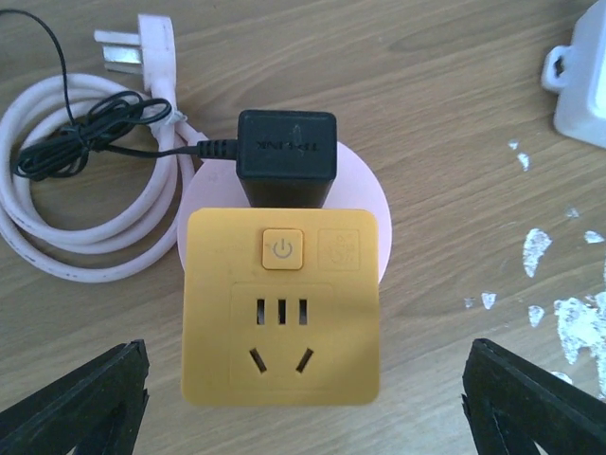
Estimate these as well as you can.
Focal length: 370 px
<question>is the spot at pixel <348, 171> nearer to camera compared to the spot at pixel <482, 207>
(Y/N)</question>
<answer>Y.</answer>
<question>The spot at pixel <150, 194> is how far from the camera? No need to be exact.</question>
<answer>Looks like 18 cm.</answer>
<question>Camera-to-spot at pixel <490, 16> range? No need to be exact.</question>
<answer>About 23 cm.</answer>
